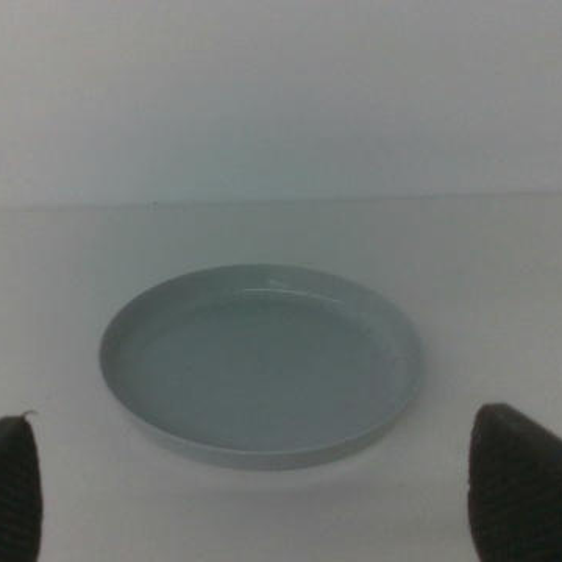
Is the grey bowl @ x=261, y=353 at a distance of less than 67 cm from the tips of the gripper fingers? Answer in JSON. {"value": true}
